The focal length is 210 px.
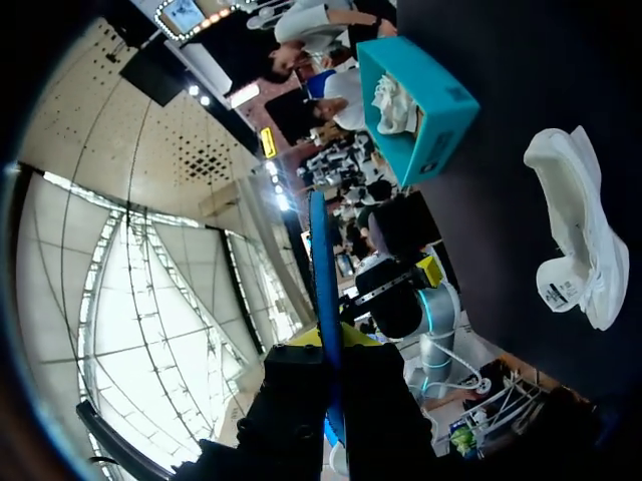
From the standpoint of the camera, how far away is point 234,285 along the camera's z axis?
225.29 inches

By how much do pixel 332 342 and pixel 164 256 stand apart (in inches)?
228.01

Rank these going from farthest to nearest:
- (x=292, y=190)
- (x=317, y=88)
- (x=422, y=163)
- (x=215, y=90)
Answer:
(x=292, y=190), (x=215, y=90), (x=317, y=88), (x=422, y=163)

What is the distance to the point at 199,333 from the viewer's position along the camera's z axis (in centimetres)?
397.6

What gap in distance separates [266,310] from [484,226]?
6746mm

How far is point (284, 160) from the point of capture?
634.5 centimetres

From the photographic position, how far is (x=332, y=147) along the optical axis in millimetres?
4163

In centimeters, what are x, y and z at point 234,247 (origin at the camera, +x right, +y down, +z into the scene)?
(-315.3, 1.3, 608.9)

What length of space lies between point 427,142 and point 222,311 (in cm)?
593.5

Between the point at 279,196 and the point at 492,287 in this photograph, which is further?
the point at 279,196

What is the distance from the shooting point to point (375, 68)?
42.0 cm

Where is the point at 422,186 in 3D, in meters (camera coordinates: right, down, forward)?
(0.369, -0.251, 0.811)

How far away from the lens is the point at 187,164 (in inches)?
178.81

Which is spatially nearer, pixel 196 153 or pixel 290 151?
pixel 196 153

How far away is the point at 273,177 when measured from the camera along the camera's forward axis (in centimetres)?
664.8

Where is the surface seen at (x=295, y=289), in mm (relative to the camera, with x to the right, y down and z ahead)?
(-1407, 1510, 7313)

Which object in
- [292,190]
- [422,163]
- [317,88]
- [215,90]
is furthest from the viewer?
[292,190]

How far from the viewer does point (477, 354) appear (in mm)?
727

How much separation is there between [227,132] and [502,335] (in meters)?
7.15

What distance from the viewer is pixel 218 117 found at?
4668 millimetres

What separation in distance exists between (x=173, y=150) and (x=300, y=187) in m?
4.38

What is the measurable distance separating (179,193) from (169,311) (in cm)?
327.3

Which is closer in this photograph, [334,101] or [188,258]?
[334,101]
